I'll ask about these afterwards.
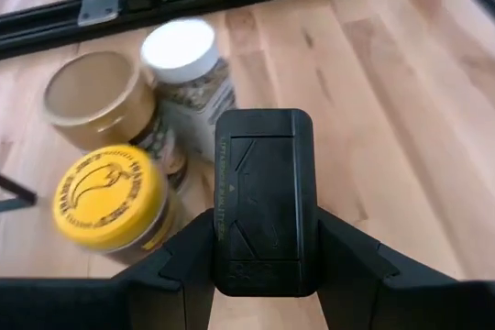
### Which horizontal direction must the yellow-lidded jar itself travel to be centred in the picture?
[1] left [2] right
[2] right

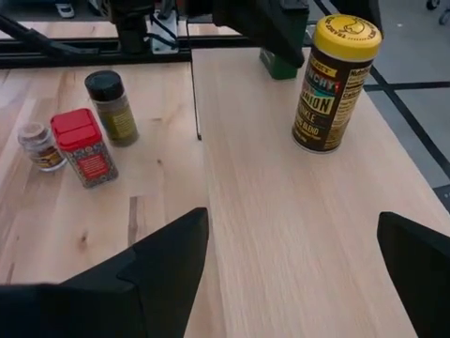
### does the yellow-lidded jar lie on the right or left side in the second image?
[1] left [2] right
[2] right

